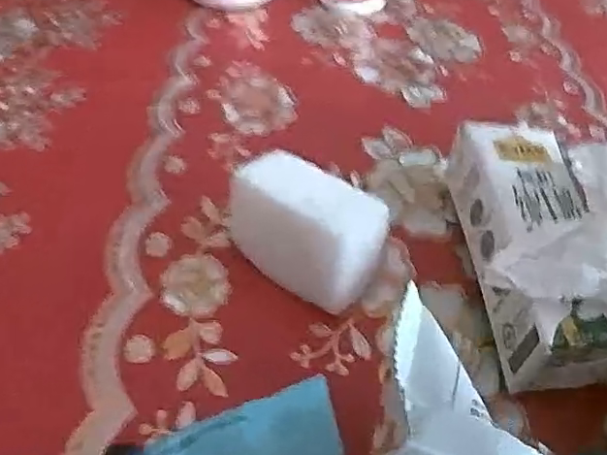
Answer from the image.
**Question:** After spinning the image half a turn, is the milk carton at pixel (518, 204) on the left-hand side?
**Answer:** Yes

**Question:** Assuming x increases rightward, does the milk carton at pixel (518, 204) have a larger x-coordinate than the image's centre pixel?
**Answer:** Yes

